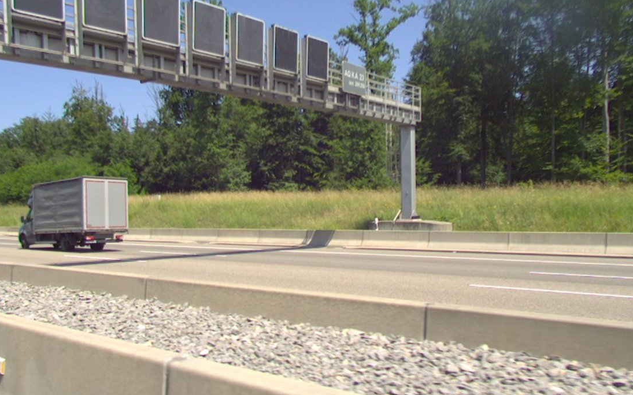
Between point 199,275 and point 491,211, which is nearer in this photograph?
point 199,275

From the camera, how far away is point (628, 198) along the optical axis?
87.7 ft

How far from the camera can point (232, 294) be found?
11.2m

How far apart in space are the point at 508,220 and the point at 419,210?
17.8ft

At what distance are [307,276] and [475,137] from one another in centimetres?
5355

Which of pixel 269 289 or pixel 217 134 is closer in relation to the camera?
pixel 269 289

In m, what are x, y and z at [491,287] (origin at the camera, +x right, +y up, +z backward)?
(3.57, -1.80, -11.98)

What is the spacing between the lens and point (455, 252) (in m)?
24.0

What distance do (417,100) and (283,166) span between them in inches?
1871

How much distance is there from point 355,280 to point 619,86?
155 feet

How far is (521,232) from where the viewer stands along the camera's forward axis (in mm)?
23262

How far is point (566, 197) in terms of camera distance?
1211 inches

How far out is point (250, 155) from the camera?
79059mm

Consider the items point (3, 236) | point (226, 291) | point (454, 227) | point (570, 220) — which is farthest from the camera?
point (454, 227)

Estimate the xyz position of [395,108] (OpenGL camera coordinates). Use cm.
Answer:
(388, 428, -2886)

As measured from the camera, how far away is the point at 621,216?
85.6 ft

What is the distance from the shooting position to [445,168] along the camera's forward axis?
59752mm

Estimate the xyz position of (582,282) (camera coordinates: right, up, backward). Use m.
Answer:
(5.80, -1.82, -12.92)

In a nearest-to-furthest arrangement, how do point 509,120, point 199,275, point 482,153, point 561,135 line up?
point 199,275, point 561,135, point 509,120, point 482,153

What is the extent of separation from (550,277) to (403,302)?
244 inches

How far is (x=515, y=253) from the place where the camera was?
2263cm

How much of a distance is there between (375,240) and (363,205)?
9017 millimetres

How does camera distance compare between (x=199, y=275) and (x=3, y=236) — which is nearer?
(x=199, y=275)
